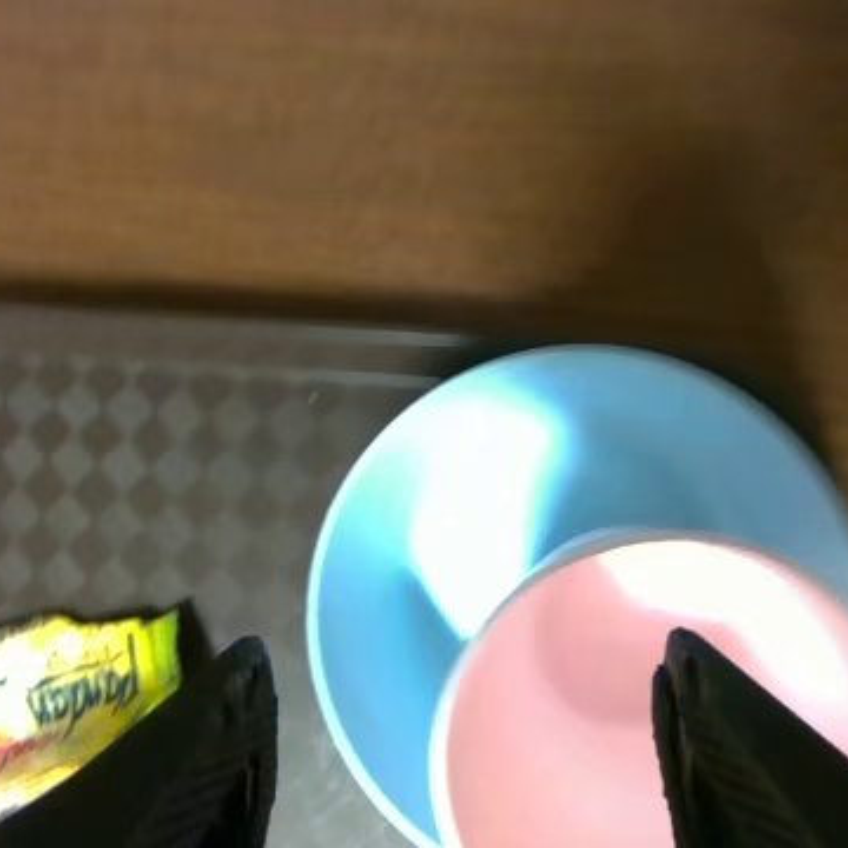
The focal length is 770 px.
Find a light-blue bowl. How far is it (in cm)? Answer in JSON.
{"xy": [578, 439], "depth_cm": 20.5}
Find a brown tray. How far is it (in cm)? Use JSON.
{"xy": [85, 462], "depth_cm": 23.6}
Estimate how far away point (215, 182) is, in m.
0.236
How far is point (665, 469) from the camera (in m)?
0.199
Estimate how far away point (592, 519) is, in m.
0.210
